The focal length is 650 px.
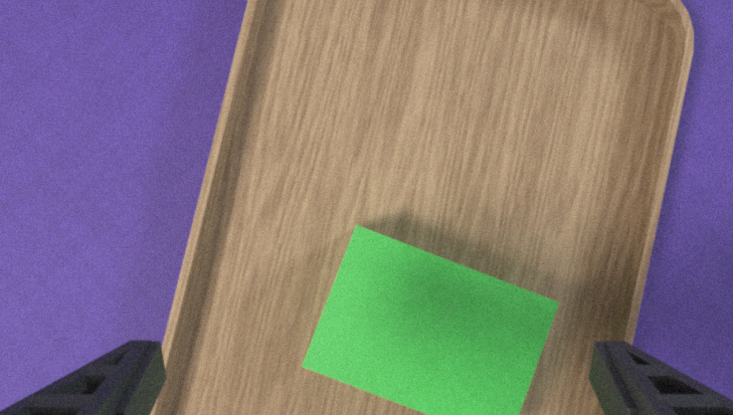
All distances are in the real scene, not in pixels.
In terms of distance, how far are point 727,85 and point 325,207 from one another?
176 mm

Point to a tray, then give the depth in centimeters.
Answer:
(432, 156), 26.3 centimeters

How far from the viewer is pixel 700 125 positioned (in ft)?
0.87

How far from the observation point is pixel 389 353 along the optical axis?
231mm

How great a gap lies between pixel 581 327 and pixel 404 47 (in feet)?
0.44

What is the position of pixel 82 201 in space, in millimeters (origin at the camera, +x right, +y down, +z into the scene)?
(-114, -2, 265)

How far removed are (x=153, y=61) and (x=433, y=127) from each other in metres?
0.12

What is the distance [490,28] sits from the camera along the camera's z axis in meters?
0.27

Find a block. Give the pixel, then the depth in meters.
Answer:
(430, 335), 0.232 meters

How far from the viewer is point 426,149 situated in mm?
263

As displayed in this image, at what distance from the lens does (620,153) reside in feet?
0.86

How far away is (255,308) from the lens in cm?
26.0

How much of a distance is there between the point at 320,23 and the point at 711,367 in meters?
0.21

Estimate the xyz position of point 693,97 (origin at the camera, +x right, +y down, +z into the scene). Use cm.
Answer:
(13.7, -4.6, 26.7)

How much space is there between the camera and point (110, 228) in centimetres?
26.5

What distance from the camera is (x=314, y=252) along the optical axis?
261 mm
